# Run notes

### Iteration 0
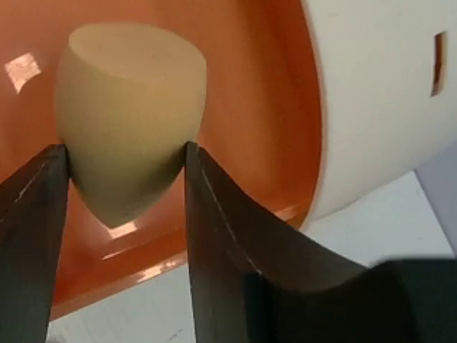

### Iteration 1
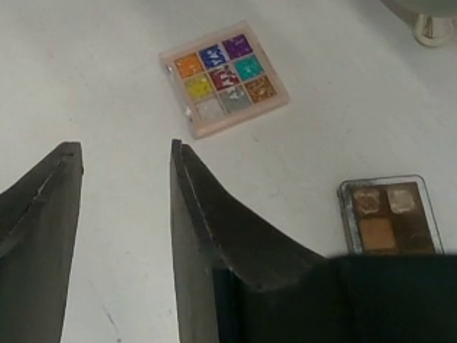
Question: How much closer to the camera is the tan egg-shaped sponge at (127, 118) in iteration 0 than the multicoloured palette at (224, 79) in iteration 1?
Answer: 0.273 meters

